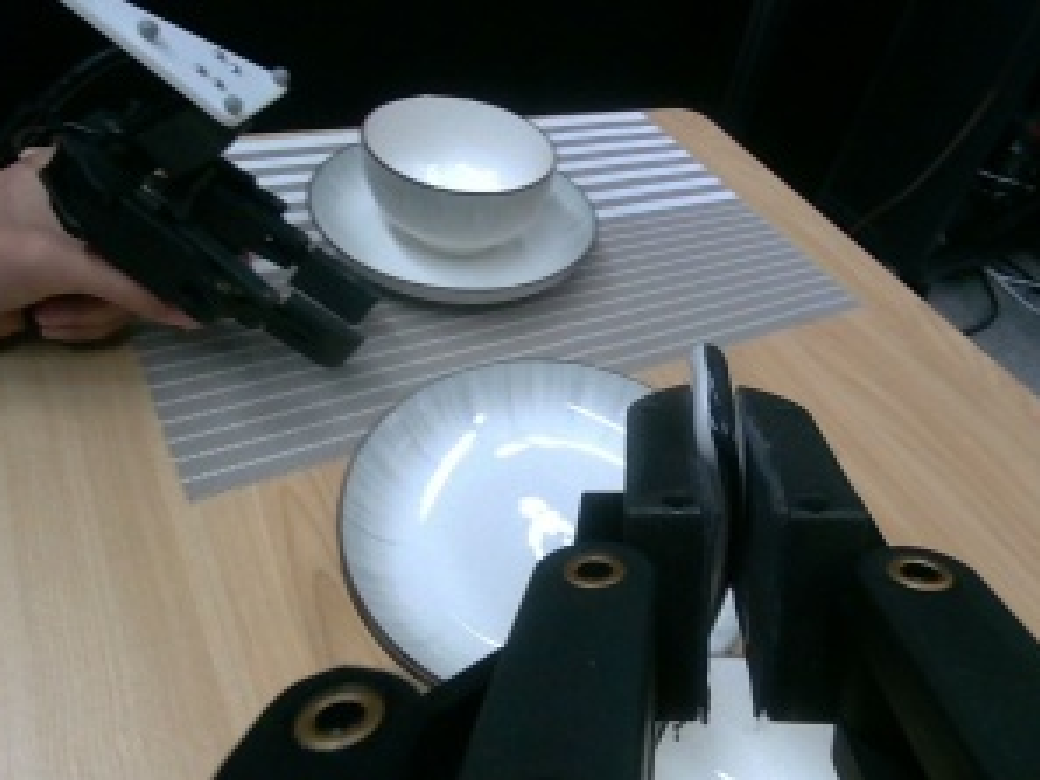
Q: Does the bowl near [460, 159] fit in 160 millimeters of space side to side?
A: Yes
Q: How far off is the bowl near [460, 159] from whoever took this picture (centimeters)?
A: It's roughly 49.7 centimeters from the lens.
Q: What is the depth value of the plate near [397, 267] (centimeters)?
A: 45.8 centimeters, roughly.
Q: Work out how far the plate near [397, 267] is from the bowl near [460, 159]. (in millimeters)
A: Close to 93 millimeters.
